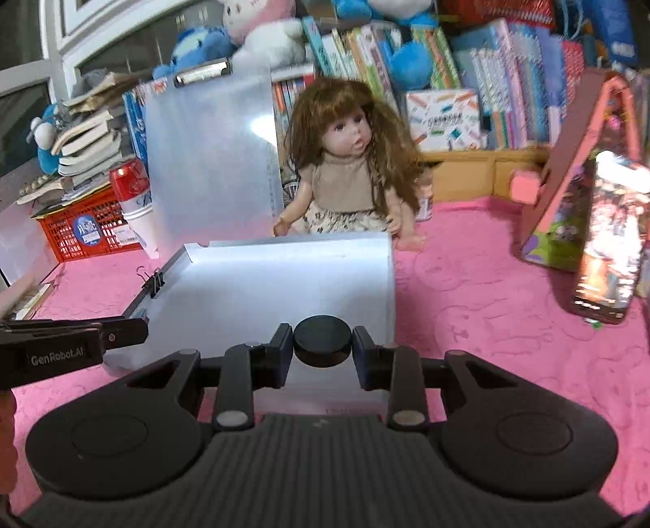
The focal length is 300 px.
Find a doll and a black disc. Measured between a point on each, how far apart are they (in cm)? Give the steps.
Doll: at (353, 152), depth ~ 36.4 cm
Black disc: at (323, 338), depth ~ 12.6 cm
Gap in the image plane ~ 17.1 cm
Depth gap = 36.4 - 12.6 = 23.8 cm
Straight-line distance = sqrt(gap in the image plane**2 + depth gap**2) = sqrt(17.1**2 + 23.8**2) = 29.3 cm
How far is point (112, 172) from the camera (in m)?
0.385
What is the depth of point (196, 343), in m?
0.291
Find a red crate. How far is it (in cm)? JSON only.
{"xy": [100, 209], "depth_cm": 49.8}
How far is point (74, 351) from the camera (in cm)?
10.3
